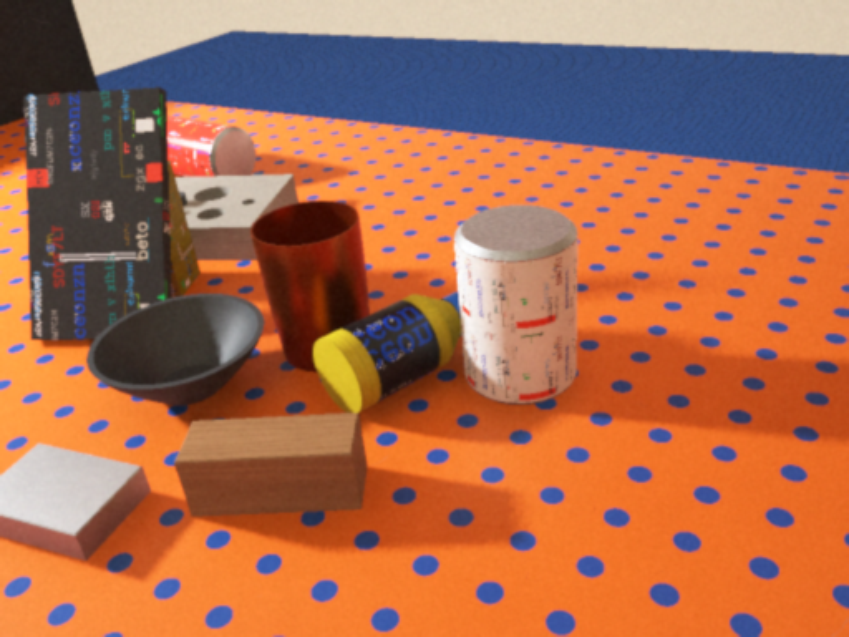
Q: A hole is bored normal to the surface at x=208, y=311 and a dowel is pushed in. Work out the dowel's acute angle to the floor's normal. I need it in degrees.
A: around 54°
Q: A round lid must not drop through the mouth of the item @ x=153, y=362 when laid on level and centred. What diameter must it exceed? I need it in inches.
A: around 4.3in
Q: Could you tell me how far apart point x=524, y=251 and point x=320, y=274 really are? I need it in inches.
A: around 5.6in
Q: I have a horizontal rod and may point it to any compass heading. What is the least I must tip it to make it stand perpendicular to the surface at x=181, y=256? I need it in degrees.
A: around 0°
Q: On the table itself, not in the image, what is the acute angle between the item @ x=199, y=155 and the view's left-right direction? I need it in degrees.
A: around 36°
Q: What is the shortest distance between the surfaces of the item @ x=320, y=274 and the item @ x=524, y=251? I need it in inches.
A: around 2.9in
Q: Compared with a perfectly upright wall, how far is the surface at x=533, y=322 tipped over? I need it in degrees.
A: around 0°
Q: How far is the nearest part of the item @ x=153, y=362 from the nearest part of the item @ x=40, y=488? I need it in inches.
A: around 1.7in
